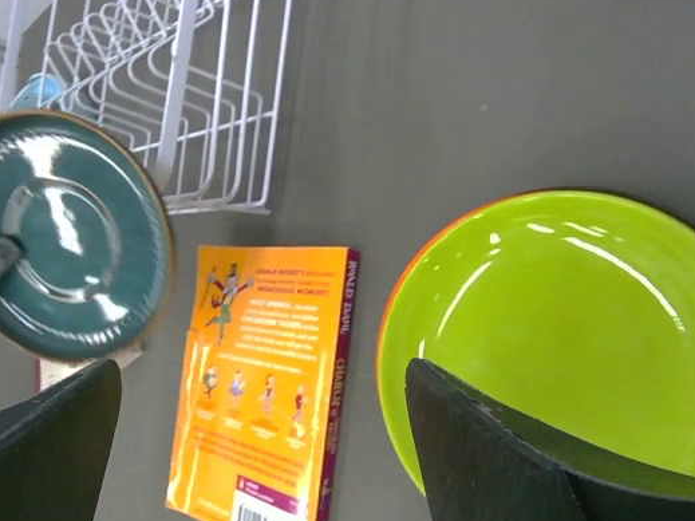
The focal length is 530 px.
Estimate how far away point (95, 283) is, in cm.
29.6
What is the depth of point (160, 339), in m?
0.459
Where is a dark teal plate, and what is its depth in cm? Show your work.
Location: (42, 178)
Endpoints: (6, 113), (112, 352)
Size in pixels = √((112 − 6)² + (352 − 113)²) = 261 px
True size ≈ 13.5 cm
Depth = focal length × true size ÷ size in pixels = 530 × 13.5 ÷ 261 = 27.4 cm
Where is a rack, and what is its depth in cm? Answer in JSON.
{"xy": [149, 52], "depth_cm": 53.5}
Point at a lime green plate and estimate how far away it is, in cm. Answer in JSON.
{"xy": [557, 299], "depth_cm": 22.8}
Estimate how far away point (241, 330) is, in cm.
36.3
